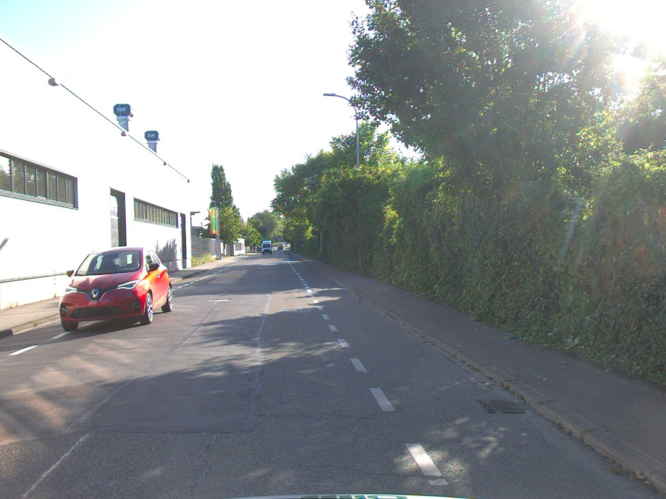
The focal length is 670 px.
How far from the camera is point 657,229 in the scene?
296 inches

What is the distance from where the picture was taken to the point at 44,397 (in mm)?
6944

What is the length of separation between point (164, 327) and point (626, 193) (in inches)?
327

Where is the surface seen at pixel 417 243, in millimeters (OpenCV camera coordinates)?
(2507, -162, 20061)

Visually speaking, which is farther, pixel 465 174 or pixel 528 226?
pixel 465 174

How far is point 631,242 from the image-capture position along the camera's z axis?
8253 mm

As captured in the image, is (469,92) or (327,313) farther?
(327,313)

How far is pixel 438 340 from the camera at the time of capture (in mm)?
10943

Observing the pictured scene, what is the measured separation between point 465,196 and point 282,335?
4.92 metres

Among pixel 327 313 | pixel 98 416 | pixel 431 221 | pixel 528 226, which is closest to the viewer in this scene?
pixel 98 416

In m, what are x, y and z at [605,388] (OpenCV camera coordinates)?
(2.80, 1.36, 6.98)

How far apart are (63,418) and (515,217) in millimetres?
8671

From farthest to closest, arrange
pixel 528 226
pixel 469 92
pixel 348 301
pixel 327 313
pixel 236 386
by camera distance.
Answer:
pixel 348 301, pixel 327 313, pixel 469 92, pixel 528 226, pixel 236 386

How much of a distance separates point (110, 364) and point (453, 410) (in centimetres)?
460

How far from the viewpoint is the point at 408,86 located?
46.8ft

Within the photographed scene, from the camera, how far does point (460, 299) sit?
51.0 feet

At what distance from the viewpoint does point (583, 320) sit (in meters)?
9.39

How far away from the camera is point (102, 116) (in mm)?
29321

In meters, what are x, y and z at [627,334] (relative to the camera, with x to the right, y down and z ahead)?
(3.57, 0.99, 8.25)

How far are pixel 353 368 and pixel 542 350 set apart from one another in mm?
2809

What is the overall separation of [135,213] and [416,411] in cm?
3240

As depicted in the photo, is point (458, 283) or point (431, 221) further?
point (431, 221)

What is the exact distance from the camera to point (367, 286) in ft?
77.4
